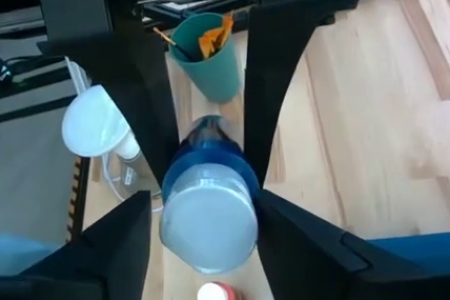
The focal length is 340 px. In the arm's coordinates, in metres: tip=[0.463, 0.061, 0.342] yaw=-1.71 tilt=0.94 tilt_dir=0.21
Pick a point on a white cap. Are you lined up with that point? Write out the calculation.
White cap: at (212, 294)
Where the gripper would land if it went straight down: (210, 207)
Error right in the picture ≈ -0.085 m
Error up in the picture ≈ 0.000 m
Picture right, in the arm's axes = (cos(yaw), sin(yaw)) = (cos(-1.71), sin(-1.71)) = (-0.139, -0.990)
Picture up, in the arm's axes = (-sin(yaw), cos(yaw)) = (0.990, -0.139)
Move = error right · picture right + error up · picture up = -0.085 · (-0.139, -0.990) + 0.000 · (0.990, -0.139) = (0.012, 0.084) m
Goal = tip + move = (0.463, 0.061) + (0.012, 0.084) = (0.475, 0.145) m
Length of the move = √(0.012² + 0.084²) = 0.085 m
Lined up (within 0.02 m)? 0.085 ≥ 0.02, so no
